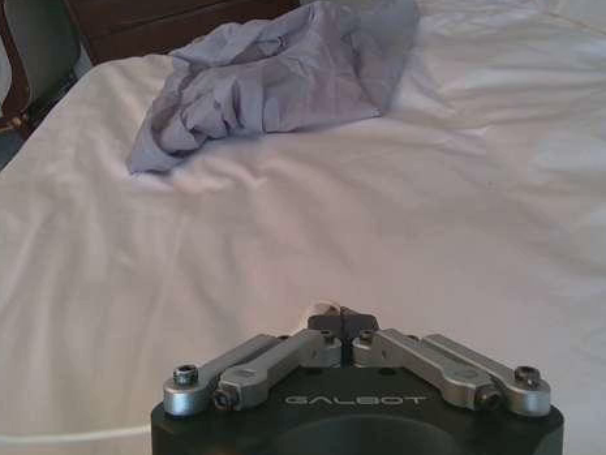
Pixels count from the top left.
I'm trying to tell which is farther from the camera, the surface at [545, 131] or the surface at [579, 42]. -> surface at [579, 42]
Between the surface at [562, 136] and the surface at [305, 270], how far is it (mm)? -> 319
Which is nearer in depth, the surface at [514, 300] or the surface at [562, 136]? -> surface at [514, 300]
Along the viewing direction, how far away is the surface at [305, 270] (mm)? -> 478
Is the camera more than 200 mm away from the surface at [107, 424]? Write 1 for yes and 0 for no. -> 1
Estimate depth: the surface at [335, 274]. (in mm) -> 463
